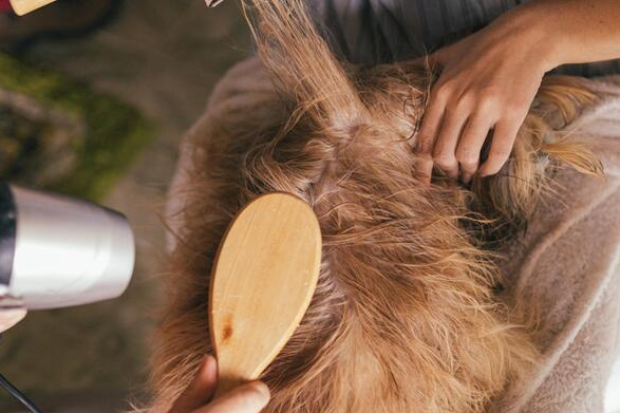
Tell me how far into the scene the beige towel seen at (572, 274) sits, measured from the camera.
Answer:
The beige towel seen at (572, 274) sits about 0.744 metres away.
Would the wooden hairbrush seen at (262, 284) be more than 0.32 metres from the camera in this shot? (Y/N)
Answer:
Y
I want to know how far the black power cord seen at (17, 394) is from the camera.
Answer:
Around 0.796 metres.
Work out how far point (484, 396) is from the camera's viewpoint.
Answer:
Roughly 0.720 metres from the viewpoint.
